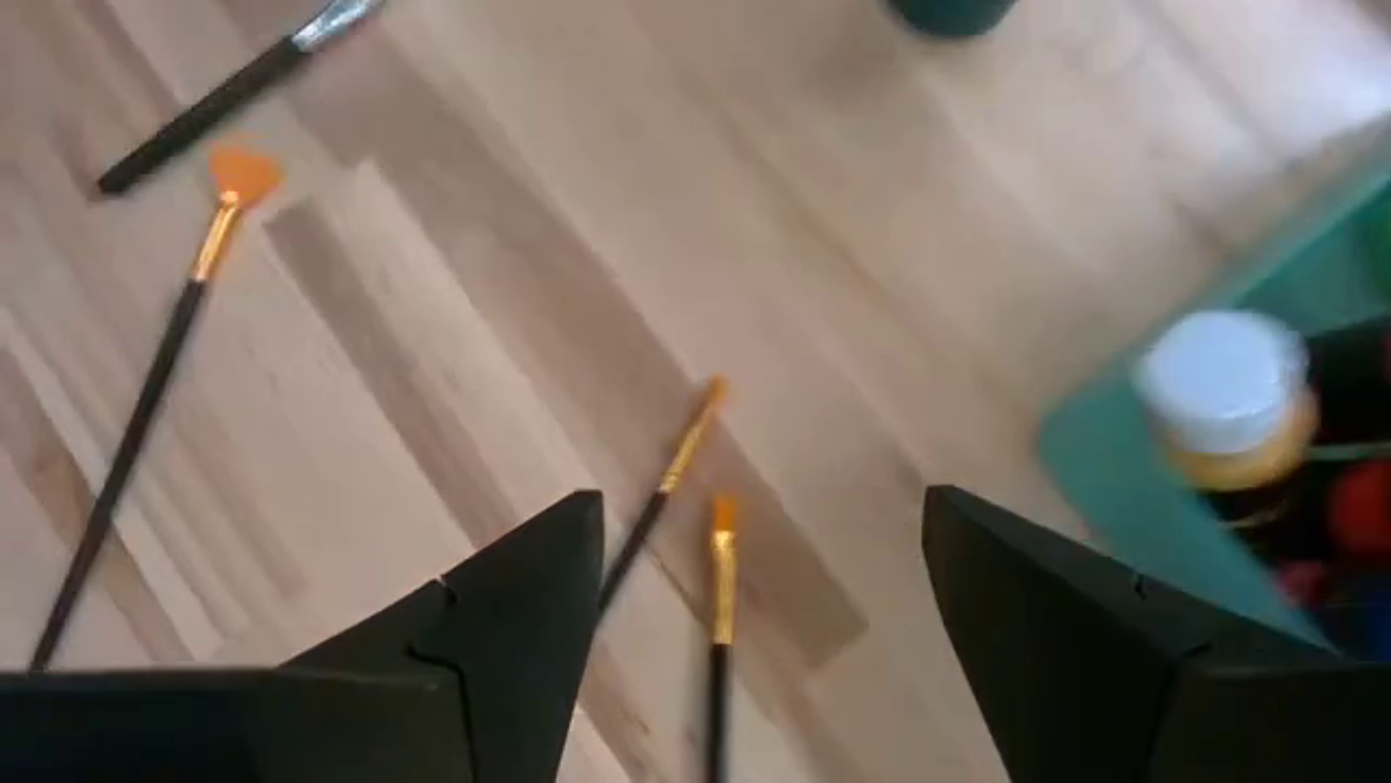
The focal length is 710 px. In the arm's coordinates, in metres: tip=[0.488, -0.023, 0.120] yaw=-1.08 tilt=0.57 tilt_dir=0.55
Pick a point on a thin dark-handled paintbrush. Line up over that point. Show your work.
Thin dark-handled paintbrush: pixel (244, 172)
Where the gripper would land: (756, 526)
Error right in the image ≈ -0.176 m
Error up in the image ≈ 0.120 m
Image right, in the arm's axes = (cos(yaw), sin(yaw)) = (cos(-1.08), sin(-1.08)) = (0.471, -0.882)
Image up, in the arm's axes = (-sin(yaw), cos(yaw)) = (0.882, 0.471)
Move = error right * image right + error up * image up = -0.176 * (0.471, -0.882) + 0.120 * (0.882, 0.471) = (0.023, 0.212) m
New position = tip + move = (0.488, -0.023) + (0.023, 0.212) = (0.511, 0.189) m
Distance to move = sqrt(0.023^2 + 0.212^2) = 0.213 m
Already lined up (within 0.02 m)? 0.213 >= 0.02, so no
